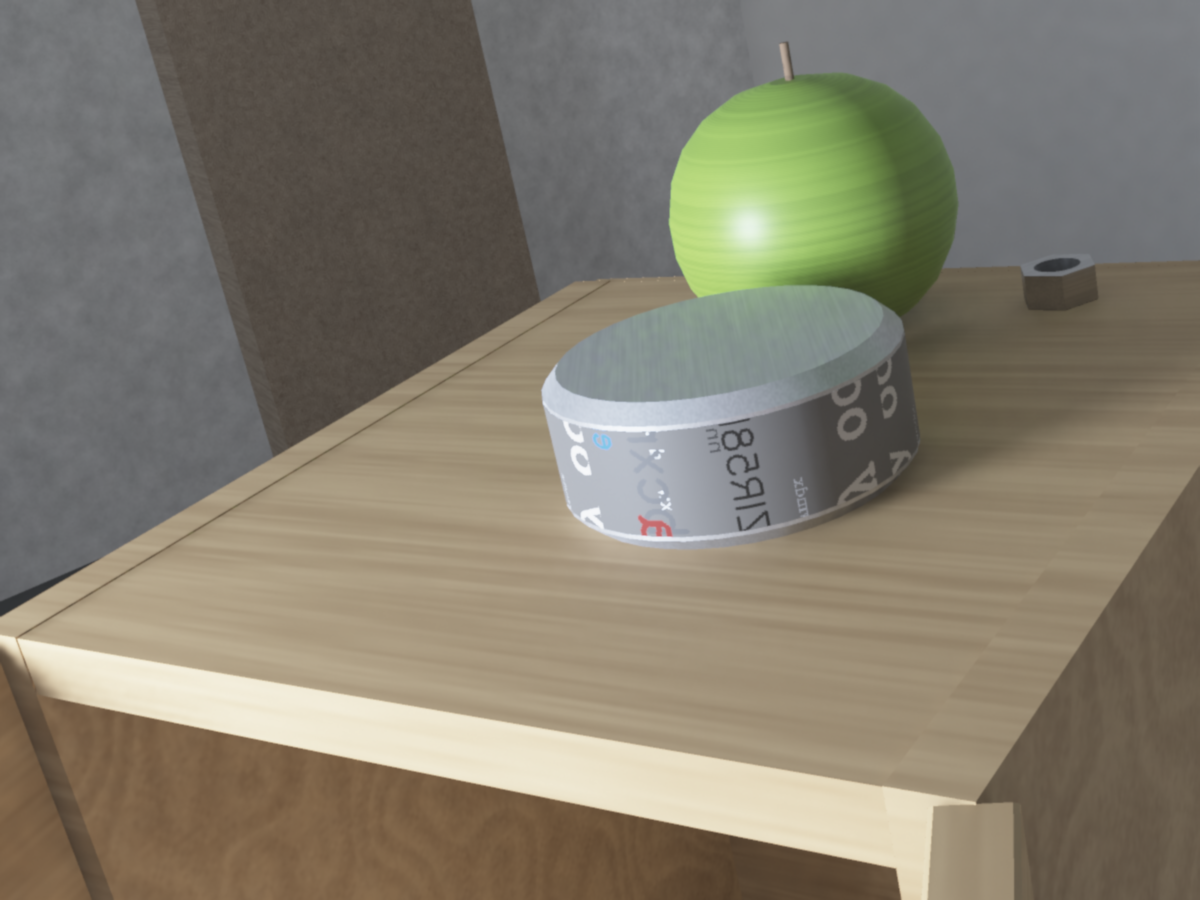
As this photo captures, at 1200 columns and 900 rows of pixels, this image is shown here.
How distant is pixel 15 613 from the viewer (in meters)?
0.403

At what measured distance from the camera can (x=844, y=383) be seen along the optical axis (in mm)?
342

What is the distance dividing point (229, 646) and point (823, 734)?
0.147m

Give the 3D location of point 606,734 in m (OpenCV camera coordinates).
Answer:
(0.001, 0.051, 0.290)

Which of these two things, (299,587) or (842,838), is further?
(299,587)

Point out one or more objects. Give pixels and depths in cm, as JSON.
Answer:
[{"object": "can", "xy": [733, 416], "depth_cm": 33.7}]

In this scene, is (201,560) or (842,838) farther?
(201,560)

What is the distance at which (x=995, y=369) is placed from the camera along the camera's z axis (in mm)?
419

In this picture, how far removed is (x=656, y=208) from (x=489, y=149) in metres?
2.017

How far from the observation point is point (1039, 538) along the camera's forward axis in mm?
325

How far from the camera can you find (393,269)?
9.694 feet

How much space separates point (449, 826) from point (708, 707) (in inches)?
9.91

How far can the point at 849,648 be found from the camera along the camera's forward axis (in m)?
0.300

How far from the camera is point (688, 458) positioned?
34.2 cm

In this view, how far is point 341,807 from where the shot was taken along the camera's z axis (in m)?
0.481

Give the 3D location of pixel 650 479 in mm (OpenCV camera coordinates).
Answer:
(11, 6, 347)

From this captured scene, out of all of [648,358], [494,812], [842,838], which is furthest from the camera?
[494,812]

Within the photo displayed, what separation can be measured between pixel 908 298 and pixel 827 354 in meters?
0.103
